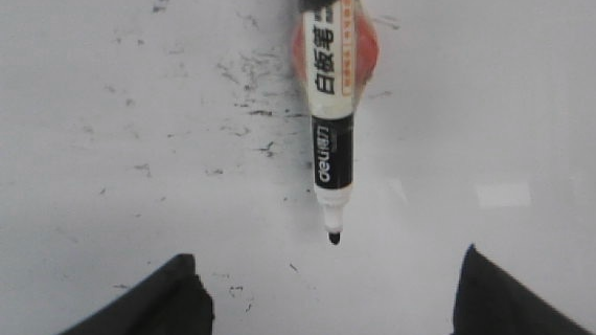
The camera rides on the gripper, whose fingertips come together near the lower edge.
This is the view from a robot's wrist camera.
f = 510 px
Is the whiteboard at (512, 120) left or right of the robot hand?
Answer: right
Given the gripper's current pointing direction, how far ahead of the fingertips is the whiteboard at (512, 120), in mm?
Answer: 96 millimeters
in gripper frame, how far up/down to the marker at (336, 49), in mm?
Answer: up 53 millimeters
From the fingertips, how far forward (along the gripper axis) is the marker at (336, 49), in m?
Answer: 0.063 meters
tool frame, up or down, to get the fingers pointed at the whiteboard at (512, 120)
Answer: up
